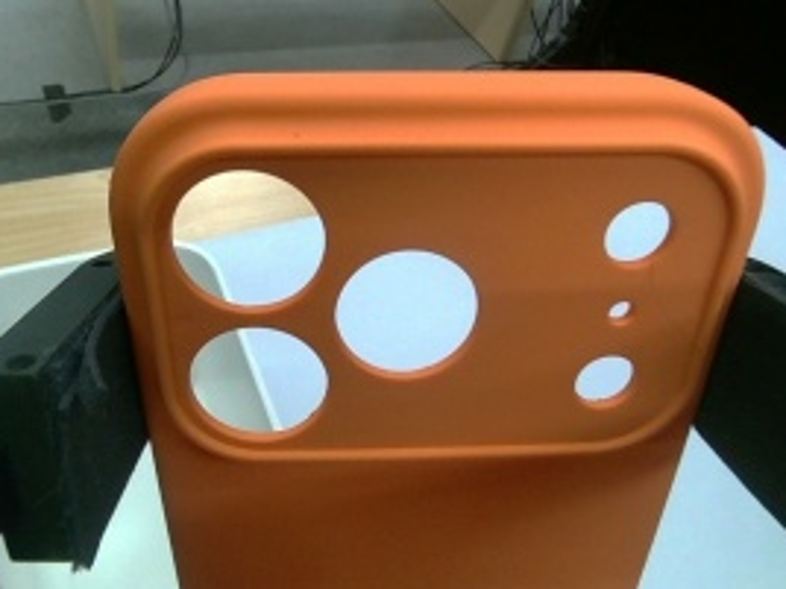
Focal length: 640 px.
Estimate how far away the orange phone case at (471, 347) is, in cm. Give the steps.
True size ≈ 7.6 cm
Edge pixels: (136, 347), (714, 347)
Size in the image = 714 − 136 = 578 px
Distance = focal length × true size / size in the image = 640 × 7.6 / 578 = 8.4 cm
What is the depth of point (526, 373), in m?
0.084
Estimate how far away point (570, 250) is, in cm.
7.7
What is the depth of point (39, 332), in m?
0.072
